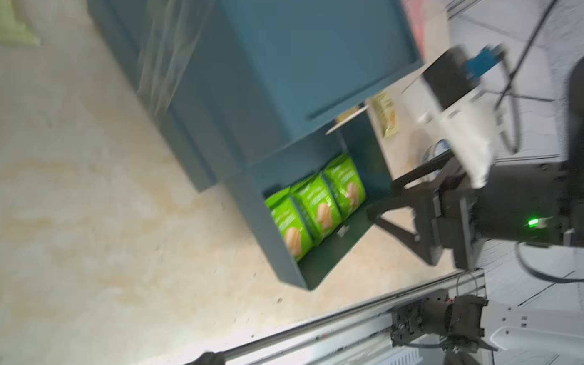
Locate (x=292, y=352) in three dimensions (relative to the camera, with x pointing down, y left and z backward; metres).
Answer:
(0.228, -0.003, -0.389)

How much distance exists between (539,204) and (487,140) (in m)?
0.05

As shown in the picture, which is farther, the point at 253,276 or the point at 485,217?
the point at 253,276

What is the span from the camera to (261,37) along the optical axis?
6.85 inches

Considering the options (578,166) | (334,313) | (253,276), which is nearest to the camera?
(578,166)

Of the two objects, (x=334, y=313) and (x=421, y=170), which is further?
(x=334, y=313)

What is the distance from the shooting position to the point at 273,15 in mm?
181

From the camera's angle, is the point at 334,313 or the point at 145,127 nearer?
the point at 145,127

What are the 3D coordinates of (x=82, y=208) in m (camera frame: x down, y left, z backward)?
(0.025, 0.203, -0.301)

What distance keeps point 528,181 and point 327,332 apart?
0.35 metres

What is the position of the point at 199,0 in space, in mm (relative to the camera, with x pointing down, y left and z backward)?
(-99, 52, -177)

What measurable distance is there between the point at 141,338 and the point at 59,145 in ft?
0.65

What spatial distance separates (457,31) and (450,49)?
798 mm

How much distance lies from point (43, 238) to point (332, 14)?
314 mm

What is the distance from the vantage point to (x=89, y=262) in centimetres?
29.7

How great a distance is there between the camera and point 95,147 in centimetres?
31.5

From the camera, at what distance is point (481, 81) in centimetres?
19.4

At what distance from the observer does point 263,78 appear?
0.17 meters

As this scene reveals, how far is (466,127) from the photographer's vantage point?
0.19 metres

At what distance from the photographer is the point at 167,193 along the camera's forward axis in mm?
343

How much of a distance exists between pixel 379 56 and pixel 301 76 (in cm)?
9.0

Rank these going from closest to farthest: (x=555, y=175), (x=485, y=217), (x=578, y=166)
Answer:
1. (x=578, y=166)
2. (x=555, y=175)
3. (x=485, y=217)

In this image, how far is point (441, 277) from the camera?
61.1 centimetres
